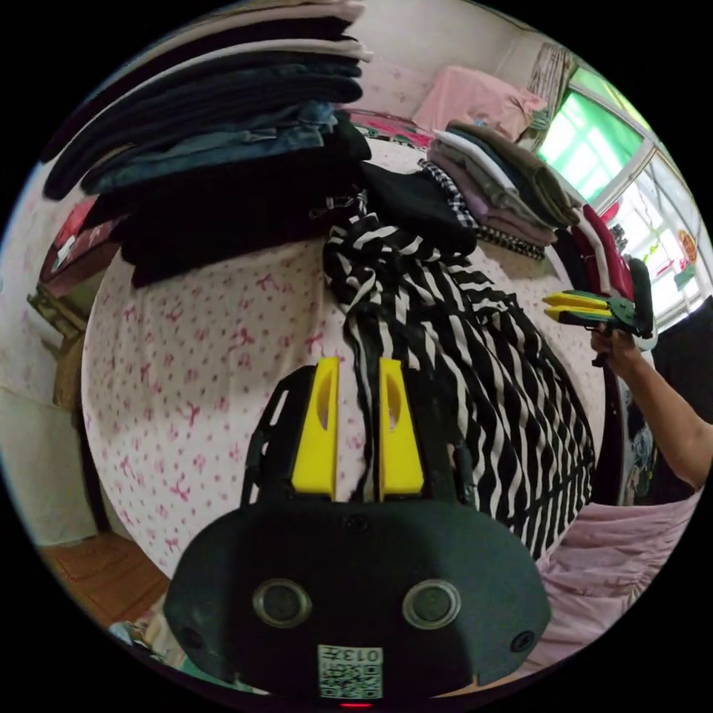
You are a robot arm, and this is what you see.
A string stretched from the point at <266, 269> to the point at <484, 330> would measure 33.0 cm.
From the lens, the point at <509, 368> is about 26.6 cm away.
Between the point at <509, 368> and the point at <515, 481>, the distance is 16.3 cm.
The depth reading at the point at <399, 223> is 26.5 cm.
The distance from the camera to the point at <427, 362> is 24.4 cm.
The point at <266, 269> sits 25.8 cm from the camera.
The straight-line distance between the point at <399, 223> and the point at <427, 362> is 20.4 cm.
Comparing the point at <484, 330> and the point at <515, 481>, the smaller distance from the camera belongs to the point at <515, 481>.
